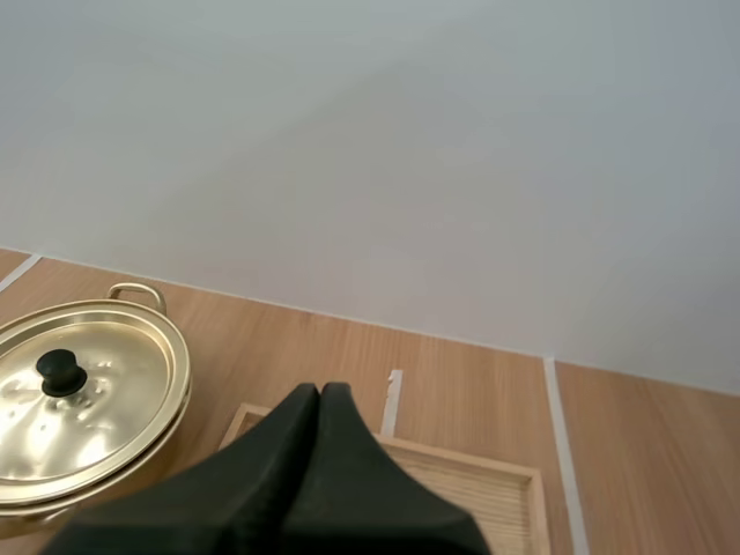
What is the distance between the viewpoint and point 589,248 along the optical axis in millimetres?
403

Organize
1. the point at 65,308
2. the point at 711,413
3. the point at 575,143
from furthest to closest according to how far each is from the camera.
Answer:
the point at 711,413 → the point at 65,308 → the point at 575,143

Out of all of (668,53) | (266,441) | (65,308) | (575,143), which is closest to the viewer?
(266,441)

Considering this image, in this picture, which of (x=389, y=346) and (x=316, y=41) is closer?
(x=316, y=41)

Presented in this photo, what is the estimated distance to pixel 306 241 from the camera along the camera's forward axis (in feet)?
1.494

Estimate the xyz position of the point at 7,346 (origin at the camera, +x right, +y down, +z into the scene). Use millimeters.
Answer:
(-285, 50, 346)

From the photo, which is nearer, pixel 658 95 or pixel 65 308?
pixel 658 95

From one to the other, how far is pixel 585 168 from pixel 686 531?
31.0 centimetres

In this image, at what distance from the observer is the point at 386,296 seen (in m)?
0.483

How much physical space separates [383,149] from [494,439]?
0.921ft

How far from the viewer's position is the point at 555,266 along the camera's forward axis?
0.422 meters

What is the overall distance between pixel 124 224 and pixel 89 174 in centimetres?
6.2

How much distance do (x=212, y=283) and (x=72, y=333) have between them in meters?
0.173

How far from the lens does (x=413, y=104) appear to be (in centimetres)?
35.0

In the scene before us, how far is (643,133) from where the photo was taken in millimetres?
334

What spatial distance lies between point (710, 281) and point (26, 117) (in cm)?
65.4

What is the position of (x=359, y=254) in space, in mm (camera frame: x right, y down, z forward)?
(-14, -27, 454)

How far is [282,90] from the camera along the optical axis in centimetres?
36.0

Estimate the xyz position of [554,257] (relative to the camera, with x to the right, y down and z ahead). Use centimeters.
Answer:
(16.9, -2.3, 41.6)

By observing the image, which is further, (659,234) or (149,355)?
(659,234)

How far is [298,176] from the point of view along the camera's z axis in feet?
1.343

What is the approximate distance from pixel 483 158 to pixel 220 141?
232 millimetres

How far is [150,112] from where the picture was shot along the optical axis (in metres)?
0.393
